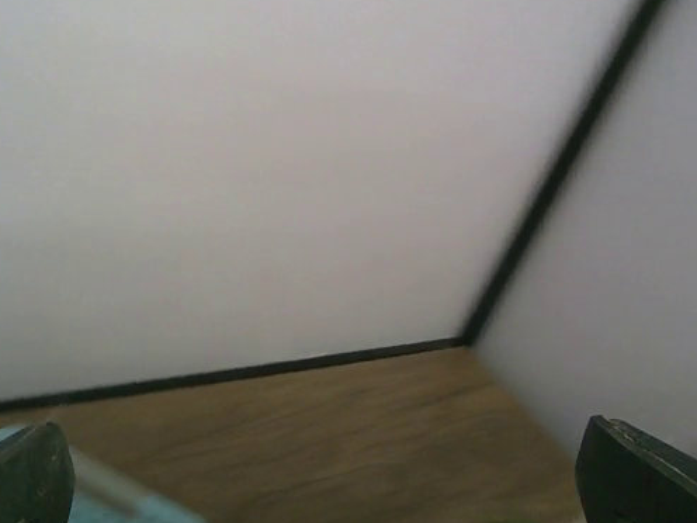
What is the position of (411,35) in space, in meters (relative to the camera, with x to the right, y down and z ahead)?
(0.069, -0.251, 0.611)

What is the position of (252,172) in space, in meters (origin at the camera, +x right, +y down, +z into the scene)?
(-0.107, -0.099, 0.606)

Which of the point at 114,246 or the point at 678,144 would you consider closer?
the point at 114,246

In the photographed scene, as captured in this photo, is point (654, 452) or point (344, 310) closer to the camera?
point (654, 452)

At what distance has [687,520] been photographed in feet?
0.230

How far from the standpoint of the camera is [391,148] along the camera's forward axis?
2.268ft

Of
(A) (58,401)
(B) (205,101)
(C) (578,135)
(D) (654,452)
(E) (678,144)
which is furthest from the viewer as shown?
(C) (578,135)

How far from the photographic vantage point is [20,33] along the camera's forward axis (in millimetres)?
422

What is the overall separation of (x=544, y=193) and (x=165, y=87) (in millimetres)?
622

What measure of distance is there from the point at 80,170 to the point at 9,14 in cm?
14.5

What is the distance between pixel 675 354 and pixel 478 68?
1.521 ft

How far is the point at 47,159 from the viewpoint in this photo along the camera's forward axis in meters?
0.486

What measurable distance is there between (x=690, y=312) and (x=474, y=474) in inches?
13.98

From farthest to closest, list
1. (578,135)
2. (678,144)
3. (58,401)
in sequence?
(578,135) → (678,144) → (58,401)

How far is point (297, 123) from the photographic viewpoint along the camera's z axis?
23.59 inches

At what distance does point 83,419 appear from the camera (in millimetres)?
600

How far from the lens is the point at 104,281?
58.9 centimetres

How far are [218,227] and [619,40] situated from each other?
62.3 cm

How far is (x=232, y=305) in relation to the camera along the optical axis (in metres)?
0.704

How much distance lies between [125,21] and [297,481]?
50.4 cm

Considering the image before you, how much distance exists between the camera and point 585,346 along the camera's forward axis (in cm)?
86.0

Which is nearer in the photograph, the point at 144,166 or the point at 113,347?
the point at 144,166

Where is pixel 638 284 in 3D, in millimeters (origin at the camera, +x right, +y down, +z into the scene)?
(409, 33, 794)
